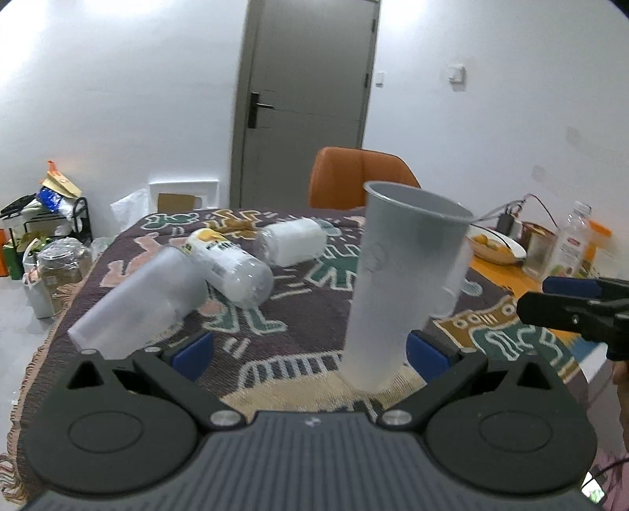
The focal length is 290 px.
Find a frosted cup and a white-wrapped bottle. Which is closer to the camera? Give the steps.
Frosted cup: at (416, 229), depth: about 17.0 cm
White-wrapped bottle: at (230, 268), depth: about 32.7 cm
Compare the depths: 17.0 < 32.7
Closer: frosted cup
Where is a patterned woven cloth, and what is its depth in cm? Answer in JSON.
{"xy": [276, 353], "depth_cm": 28.6}
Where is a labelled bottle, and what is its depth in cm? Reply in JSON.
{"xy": [562, 263], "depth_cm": 43.2}
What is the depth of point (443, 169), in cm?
121.9
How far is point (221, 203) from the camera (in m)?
1.778
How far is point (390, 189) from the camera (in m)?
0.216
